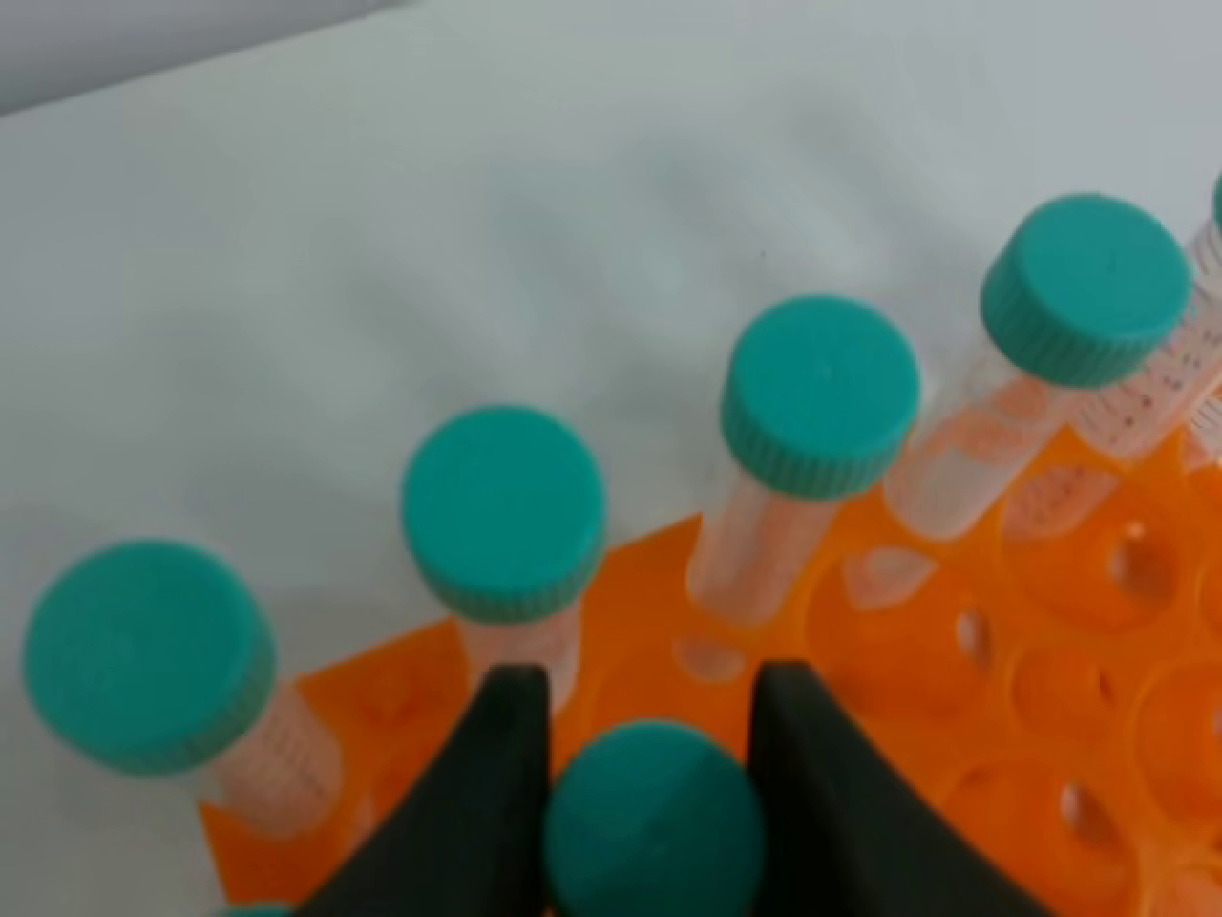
Suppose the robot is aiming for the test tube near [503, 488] but is positioned above the teal-green screw cap near [821, 396] by mistake. To fix this, should it move left or right?
left
If the test tube and the teal cap near [149, 658] were swept leftward together in the camera's view, which of the teal cap near [149, 658] or the test tube would be at the back, liable to be bumped from behind?
the test tube
To shrink the gap between the teal-green screw cap near [821, 396] and the teal cap near [149, 658], which way in the picture should the teal-green screw cap near [821, 396] be slid, left or right?
left
Treating the picture as a map oriented with north at the top, which is further south: the teal cap near [149, 658] or the test tube?
the teal cap
